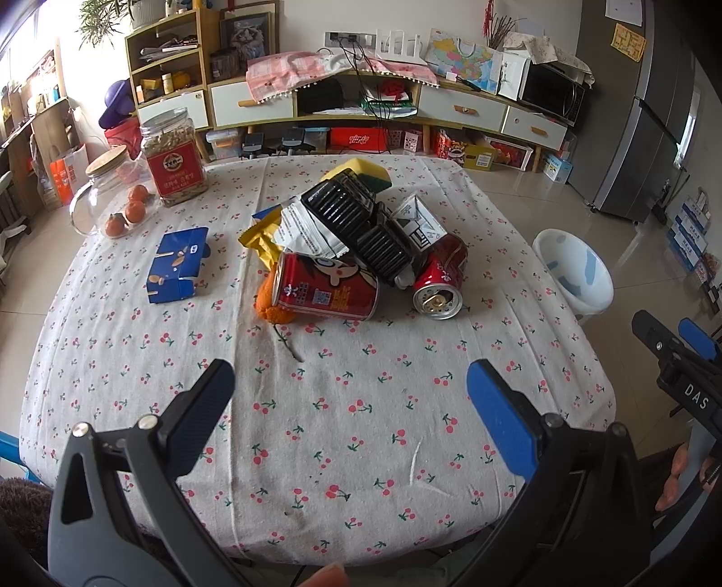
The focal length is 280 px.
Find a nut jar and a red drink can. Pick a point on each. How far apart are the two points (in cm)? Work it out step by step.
Nut jar: at (169, 147), depth ≈ 31.6 cm
Red drink can: at (309, 284), depth ≈ 21.8 cm
Offset across the image ≈ 31.5 cm
Depth offset = 31.6 - 21.8 = 9.8 cm
Distance = sqrt(offset across the image^2 + depth offset^2) = sqrt(31.5^2 + 9.8^2) = 33.0 cm
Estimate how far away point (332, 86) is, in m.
1.03
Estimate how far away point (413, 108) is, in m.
1.03
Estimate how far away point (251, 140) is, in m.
1.05
